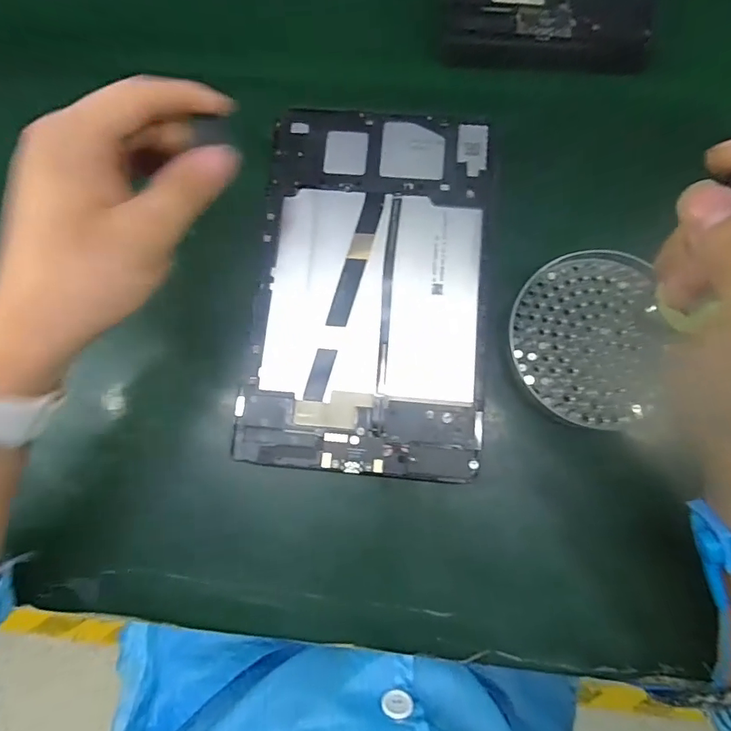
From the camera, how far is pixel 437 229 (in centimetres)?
31.1

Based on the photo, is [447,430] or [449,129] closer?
[447,430]

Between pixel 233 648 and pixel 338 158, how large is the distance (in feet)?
1.215

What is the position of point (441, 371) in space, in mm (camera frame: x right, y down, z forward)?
(48, 4, 298)

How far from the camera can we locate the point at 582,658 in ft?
0.943

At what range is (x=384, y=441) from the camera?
11.32 inches

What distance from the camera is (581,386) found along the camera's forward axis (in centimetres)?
30.5

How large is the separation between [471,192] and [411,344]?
0.110 meters

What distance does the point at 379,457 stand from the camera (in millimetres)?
286

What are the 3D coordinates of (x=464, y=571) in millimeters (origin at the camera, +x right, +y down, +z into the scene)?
(63, 132, 303)

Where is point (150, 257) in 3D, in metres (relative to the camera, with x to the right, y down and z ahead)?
(-0.103, -0.052, 0.228)

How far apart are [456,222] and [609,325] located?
121 millimetres

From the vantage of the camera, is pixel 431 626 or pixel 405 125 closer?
pixel 431 626

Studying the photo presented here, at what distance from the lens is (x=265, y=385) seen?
299mm

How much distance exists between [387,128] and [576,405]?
223 millimetres

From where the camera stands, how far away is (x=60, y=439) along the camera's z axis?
0.308 meters

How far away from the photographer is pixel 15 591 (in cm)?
27.7

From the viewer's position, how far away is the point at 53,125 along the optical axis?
197mm

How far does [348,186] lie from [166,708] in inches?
15.26

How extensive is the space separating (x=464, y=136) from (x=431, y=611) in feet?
1.015
